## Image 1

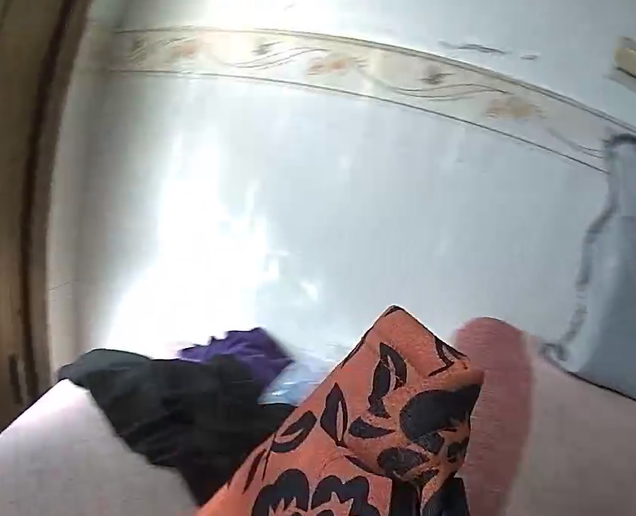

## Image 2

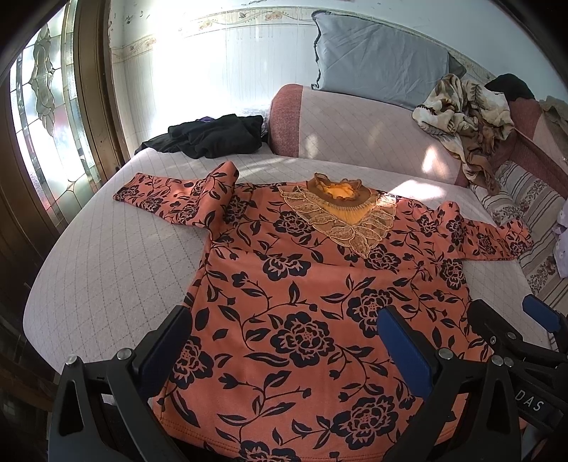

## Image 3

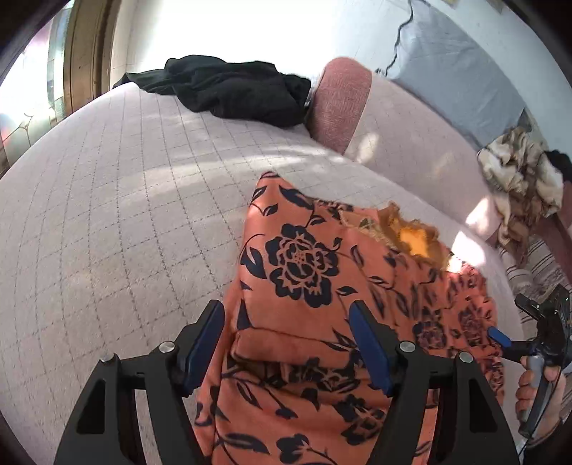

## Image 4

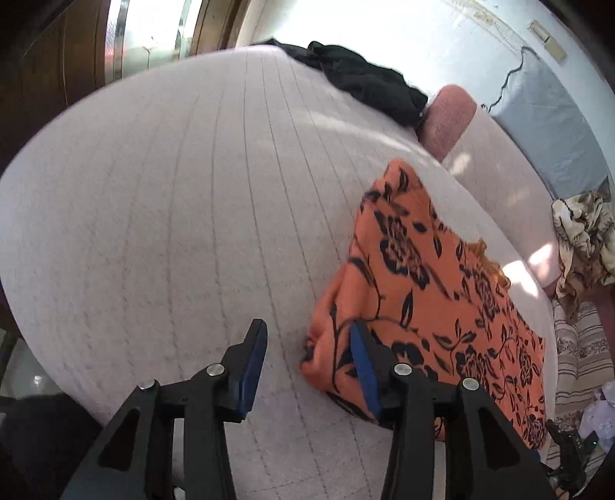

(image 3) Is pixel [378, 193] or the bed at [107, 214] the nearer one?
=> the bed at [107, 214]
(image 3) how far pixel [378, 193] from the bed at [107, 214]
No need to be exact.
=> 0.40 meters
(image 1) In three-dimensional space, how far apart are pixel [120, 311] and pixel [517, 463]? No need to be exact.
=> 0.82 meters
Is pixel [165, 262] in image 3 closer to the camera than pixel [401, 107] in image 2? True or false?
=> true
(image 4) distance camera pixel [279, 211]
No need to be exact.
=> 0.20 meters
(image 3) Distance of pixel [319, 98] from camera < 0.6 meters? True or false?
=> true
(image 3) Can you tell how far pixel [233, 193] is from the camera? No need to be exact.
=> 0.23 meters
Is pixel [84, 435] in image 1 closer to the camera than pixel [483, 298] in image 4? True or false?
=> false
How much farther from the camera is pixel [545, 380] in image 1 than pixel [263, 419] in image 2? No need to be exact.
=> 0.35 meters
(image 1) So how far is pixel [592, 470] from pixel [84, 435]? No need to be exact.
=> 0.63 meters
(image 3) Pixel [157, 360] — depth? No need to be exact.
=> 0.06 meters
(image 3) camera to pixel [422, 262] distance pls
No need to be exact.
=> 0.25 meters
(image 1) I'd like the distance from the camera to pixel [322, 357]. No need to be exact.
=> 0.78 meters
